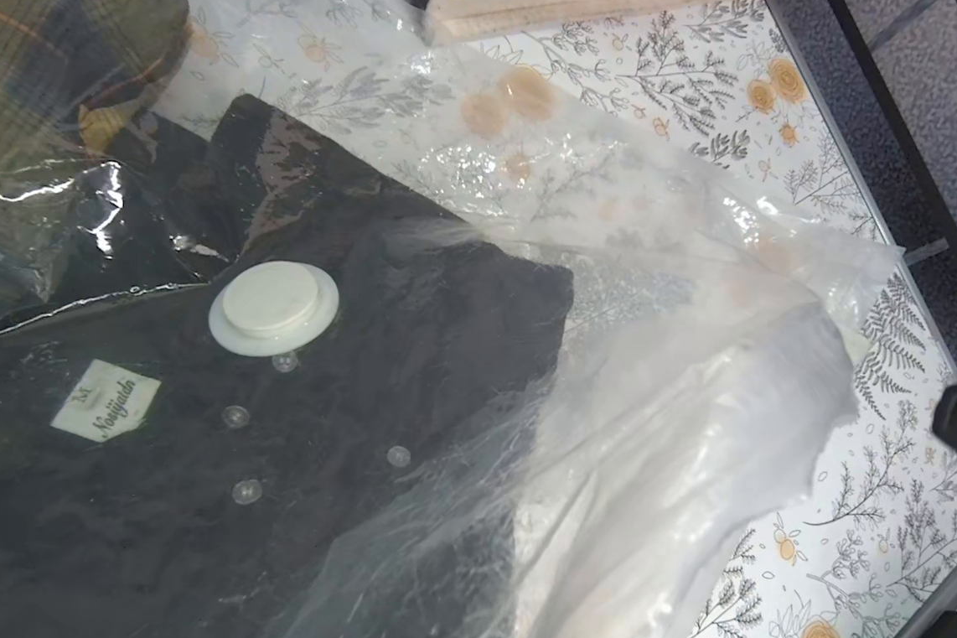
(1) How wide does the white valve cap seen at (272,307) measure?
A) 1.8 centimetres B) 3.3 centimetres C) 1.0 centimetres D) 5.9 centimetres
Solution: D
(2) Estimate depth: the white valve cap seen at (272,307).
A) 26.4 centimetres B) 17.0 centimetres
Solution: A
